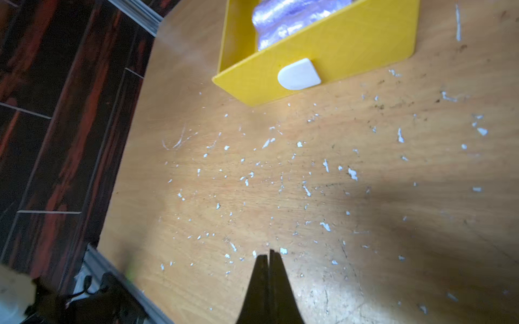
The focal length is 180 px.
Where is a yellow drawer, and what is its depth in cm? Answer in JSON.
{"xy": [365, 37], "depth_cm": 14.3}
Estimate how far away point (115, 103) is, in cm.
58.1
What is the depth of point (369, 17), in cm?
12.9
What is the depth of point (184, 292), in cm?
25.5
